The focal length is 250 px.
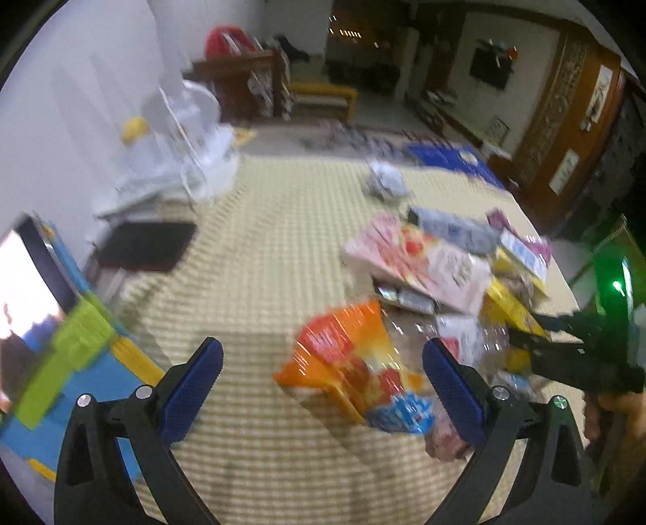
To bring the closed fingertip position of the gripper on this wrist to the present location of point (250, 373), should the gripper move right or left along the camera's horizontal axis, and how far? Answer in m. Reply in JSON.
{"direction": "left", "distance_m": 0.066}

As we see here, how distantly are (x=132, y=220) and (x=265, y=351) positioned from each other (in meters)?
0.288

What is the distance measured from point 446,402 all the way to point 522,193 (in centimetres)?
282.7

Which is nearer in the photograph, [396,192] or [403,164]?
[396,192]

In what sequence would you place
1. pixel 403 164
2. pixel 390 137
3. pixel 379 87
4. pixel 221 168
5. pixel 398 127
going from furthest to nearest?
pixel 379 87
pixel 398 127
pixel 390 137
pixel 403 164
pixel 221 168

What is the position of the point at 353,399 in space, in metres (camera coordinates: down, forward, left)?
(0.092, 0.163, -0.022)

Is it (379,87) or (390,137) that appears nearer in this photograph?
(390,137)

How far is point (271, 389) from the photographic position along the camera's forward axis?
0.664ft

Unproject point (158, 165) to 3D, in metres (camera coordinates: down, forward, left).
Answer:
(-0.184, 0.330, 0.282)

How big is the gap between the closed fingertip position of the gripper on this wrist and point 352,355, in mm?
58

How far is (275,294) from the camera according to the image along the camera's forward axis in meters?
0.260

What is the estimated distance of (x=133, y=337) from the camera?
19.6cm

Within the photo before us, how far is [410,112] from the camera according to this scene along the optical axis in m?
3.206

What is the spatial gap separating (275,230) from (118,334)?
226 millimetres

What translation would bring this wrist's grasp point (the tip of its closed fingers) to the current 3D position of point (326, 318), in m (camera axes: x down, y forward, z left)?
(0.005, 0.078, -0.004)

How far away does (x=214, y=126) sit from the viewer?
1.265 ft

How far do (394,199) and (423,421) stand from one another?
308mm

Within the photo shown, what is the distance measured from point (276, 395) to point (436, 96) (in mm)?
4059

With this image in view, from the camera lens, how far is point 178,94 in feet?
0.798

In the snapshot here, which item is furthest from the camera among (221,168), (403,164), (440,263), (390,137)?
(390,137)

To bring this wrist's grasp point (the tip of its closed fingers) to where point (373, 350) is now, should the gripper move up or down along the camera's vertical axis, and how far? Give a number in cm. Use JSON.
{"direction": "down", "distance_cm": 2.3}

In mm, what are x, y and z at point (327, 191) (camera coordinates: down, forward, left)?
(-127, 376, -7)

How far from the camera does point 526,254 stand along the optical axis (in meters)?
0.306

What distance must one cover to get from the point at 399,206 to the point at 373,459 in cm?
34.7

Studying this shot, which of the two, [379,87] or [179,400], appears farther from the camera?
[379,87]

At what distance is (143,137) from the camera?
0.904 feet

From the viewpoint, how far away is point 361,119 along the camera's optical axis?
8.413 ft
